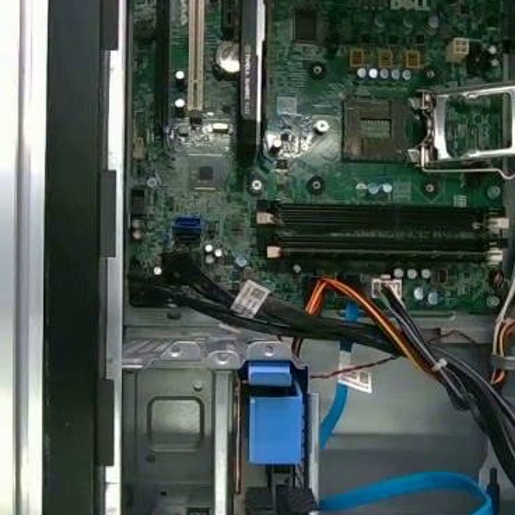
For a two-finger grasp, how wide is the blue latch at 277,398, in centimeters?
2.0 centimeters, roughly.

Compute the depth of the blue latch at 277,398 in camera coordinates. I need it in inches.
Its depth is about 8.6 inches.

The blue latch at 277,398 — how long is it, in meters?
It's 0.040 meters long.

